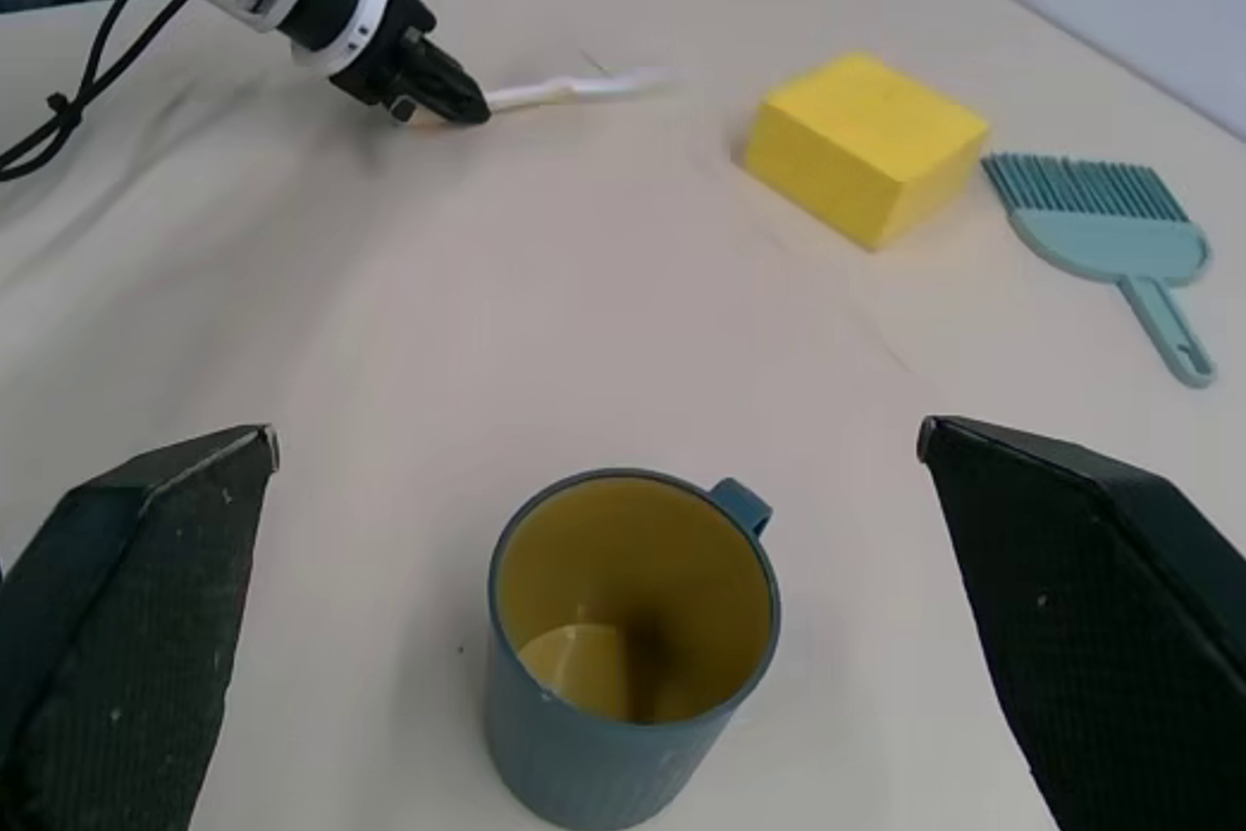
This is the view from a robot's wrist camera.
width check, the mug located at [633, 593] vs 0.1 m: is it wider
no
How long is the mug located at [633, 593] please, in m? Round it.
around 0.11 m
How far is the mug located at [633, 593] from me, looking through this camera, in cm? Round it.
around 31 cm
